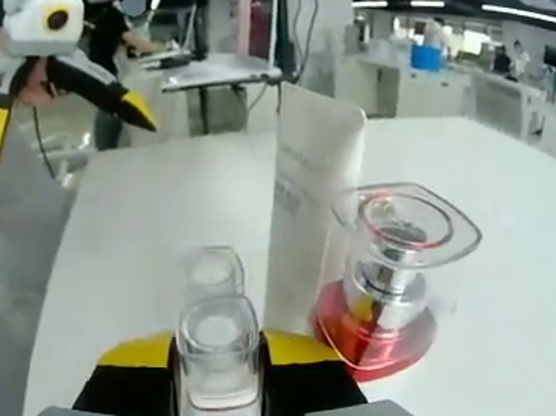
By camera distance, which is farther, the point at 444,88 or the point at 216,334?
the point at 444,88

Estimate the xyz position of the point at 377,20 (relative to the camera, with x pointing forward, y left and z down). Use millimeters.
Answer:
(4477, -1764, -2996)

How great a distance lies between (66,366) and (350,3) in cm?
518.3

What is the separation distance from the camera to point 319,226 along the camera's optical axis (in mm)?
119

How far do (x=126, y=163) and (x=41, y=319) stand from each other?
14.96 inches

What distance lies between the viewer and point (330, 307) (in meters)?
0.102

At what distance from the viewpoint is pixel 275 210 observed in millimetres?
151

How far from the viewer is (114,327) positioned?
9.12 inches

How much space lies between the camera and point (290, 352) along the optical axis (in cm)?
9.4

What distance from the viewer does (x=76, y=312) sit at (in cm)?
23.8

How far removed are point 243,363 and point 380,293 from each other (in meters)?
0.049

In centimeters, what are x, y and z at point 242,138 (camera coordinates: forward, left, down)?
(67.0, 7.4, -14.6)

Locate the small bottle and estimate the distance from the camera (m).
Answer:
[219,359], 0.094 m

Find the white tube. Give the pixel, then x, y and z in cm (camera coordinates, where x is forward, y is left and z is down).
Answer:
(309, 207), at (12.3, -1.2, 0.0)

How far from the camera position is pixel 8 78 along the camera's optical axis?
184 millimetres

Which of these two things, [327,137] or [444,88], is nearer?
[327,137]

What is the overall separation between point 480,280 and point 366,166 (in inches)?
12.01

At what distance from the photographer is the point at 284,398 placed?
7.1cm

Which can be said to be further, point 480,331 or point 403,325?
point 480,331
